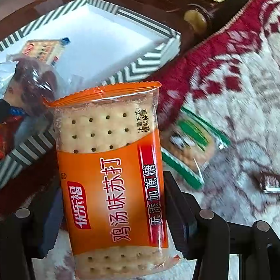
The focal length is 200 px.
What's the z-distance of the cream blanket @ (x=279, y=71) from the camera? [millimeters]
Estimated at 246 mm.
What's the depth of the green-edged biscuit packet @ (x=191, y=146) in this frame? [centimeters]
About 16.9 cm from the camera.
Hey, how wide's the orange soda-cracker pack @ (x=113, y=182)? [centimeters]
I'd estimate 5.3 cm.
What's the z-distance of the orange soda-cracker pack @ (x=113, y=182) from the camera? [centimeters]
10.0 cm or so.
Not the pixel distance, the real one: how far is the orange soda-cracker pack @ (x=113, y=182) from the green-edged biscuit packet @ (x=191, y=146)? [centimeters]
Close to 9.9 cm.
